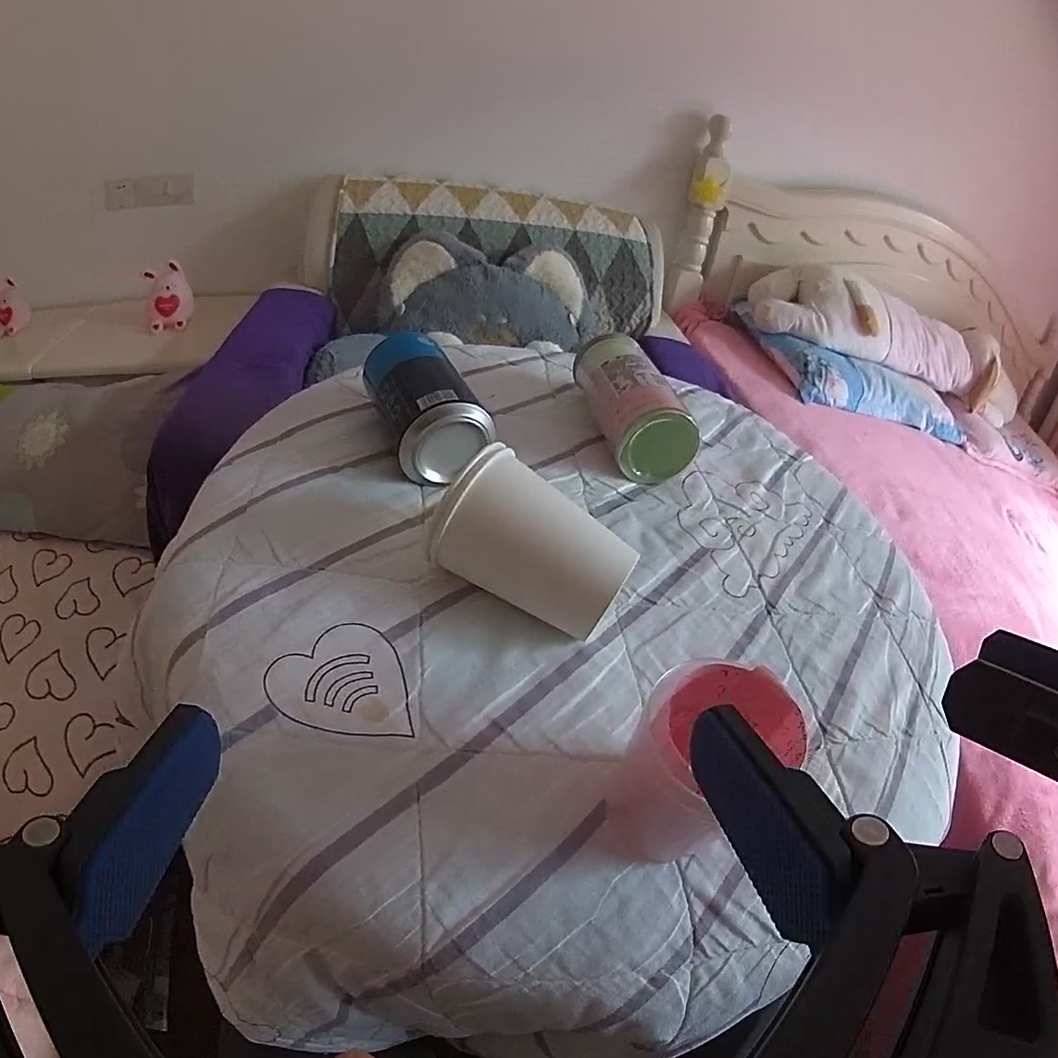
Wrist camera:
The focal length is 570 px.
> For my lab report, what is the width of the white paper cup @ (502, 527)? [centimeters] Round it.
6 cm
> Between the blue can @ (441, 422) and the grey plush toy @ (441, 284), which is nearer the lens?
the blue can
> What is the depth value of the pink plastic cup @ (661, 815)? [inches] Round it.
7 in
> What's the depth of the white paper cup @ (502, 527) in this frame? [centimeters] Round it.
26 cm
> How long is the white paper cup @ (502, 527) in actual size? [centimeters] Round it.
9 cm
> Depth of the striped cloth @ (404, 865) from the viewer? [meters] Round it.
0.19 m
